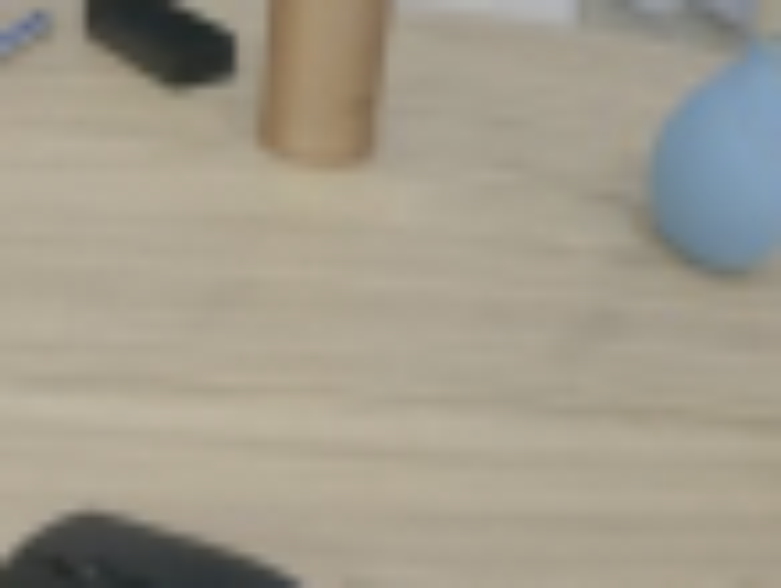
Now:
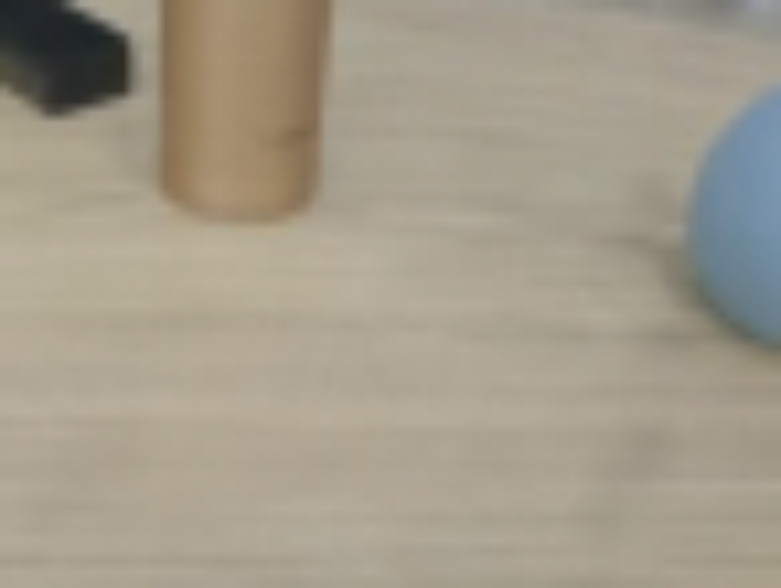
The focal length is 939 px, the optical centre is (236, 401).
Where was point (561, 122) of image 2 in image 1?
[565, 115]
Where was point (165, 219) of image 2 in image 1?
[262, 162]
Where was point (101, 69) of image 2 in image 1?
[213, 58]
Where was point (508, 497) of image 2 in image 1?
[501, 339]
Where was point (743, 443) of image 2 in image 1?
[679, 327]
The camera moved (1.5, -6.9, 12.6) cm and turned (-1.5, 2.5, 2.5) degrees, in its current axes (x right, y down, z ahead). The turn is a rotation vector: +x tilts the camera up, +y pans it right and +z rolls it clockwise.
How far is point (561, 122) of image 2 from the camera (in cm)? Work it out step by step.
Same point in image 1: (565, 115)
Lens distortion: too large to triangulate
Estimated depth ≈ 46.0 cm
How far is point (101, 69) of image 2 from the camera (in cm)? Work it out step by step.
Same point in image 1: (213, 58)
Lens distortion: too large to triangulate
Estimated depth ≈ 41.6 cm
